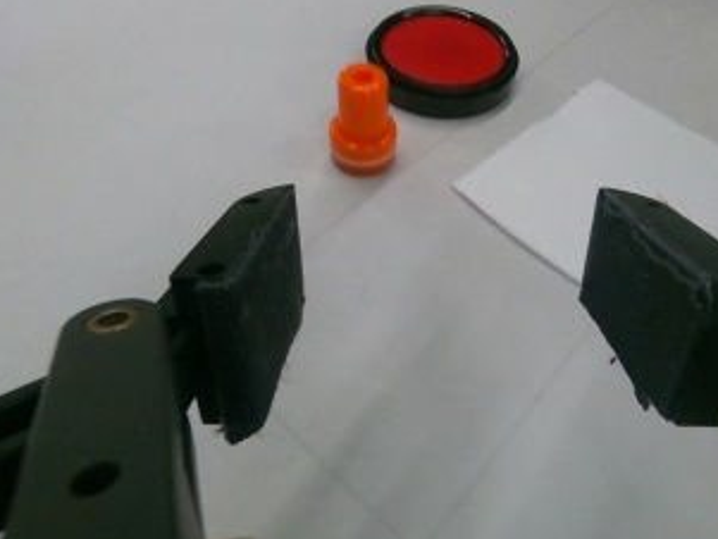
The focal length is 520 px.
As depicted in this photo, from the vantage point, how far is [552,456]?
140 mm

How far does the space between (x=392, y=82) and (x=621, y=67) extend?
119 mm

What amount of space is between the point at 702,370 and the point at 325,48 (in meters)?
0.224

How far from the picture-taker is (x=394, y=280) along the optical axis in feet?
0.572

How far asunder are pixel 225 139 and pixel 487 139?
10.7cm

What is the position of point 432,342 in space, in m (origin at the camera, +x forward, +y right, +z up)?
(0.161, 0.023, -0.023)

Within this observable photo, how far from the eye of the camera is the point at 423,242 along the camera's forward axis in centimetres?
18.4

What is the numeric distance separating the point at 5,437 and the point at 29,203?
0.485ft

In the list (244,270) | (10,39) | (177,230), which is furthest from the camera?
(10,39)

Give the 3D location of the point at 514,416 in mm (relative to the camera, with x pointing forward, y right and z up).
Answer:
(147, 45, -43)

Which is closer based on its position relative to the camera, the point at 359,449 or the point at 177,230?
the point at 359,449

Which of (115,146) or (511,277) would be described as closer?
(511,277)

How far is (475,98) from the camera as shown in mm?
214

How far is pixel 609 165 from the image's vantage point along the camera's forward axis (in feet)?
0.673

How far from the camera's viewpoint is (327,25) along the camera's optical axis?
26.3 centimetres

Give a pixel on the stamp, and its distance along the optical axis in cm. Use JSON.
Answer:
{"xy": [363, 120], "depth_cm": 18.8}

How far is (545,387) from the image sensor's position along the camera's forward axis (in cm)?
15.2

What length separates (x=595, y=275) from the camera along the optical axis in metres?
0.105
